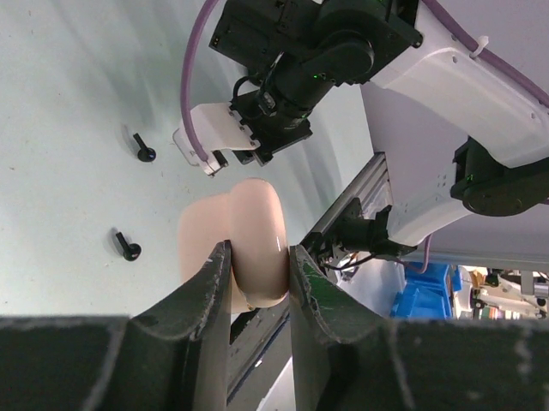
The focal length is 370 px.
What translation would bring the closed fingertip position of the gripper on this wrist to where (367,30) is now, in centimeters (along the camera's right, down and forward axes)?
(7.1, -14.6, 11.7)

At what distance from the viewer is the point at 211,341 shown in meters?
0.077

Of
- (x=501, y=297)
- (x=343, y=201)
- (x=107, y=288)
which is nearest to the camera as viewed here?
(x=107, y=288)

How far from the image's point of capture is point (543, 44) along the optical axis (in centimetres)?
67.7

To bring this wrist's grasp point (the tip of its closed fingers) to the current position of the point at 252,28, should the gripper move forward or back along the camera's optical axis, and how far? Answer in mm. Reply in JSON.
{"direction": "forward", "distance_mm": 154}

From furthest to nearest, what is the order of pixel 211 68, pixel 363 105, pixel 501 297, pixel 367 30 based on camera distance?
pixel 501 297, pixel 363 105, pixel 211 68, pixel 367 30

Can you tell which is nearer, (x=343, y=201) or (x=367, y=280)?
(x=343, y=201)

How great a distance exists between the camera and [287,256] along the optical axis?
14.2 centimetres

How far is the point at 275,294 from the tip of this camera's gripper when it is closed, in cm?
1.8

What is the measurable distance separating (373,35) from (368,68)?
2.4 centimetres

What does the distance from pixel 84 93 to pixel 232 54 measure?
13.9cm

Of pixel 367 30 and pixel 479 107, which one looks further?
pixel 479 107

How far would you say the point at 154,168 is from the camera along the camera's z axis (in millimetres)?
390

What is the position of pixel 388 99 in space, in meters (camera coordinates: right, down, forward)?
(0.267, -0.249, 0.872)

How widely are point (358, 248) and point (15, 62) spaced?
58.1 cm

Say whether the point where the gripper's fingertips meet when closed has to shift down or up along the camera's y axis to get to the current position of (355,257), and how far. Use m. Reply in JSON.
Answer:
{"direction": "down", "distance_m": 0.088}

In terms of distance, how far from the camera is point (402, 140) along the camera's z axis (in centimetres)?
90.4

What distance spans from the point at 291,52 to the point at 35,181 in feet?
0.774

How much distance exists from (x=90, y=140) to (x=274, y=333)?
376 mm

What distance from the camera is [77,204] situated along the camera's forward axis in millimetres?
324

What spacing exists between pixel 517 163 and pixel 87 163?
40.5cm

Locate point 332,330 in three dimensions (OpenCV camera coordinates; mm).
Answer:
(11, 23, 69)

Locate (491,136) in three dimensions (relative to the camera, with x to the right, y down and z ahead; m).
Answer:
(0.199, -0.063, 0.339)

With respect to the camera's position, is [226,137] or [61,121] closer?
[61,121]

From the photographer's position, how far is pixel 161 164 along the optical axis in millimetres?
397

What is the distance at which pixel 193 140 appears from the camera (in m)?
0.353

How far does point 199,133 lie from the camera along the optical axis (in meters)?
0.357
